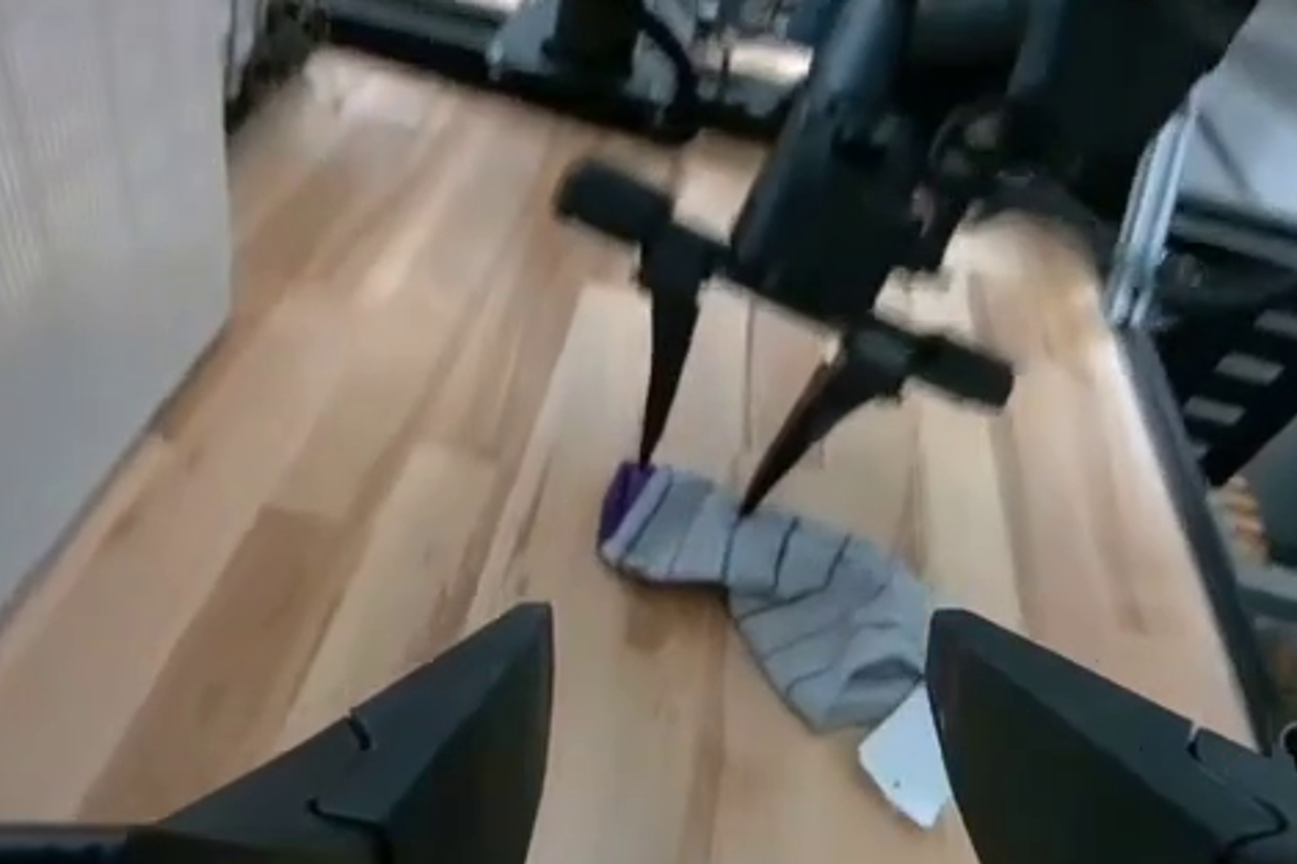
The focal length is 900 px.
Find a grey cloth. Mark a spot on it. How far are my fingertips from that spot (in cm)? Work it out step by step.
Where the fingertips would meet: pixel (742, 660), depth: about 11.0 cm
Grey cloth: pixel (829, 603), depth: about 34.1 cm
Forward = object depth - fingertip depth = 34.1 - 11.0 = 23.1 cm
Right of the fingertips: about 5.5 cm
Down from the fingertips: about 1.9 cm
Distance = sqrt(forward^2 + right^2 + down^2) = sqrt(23.1^2 + 5.5^2 + 1.9^2) = 23.8 cm
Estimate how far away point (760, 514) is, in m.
0.374
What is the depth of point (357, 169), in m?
0.500
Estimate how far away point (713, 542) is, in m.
0.361
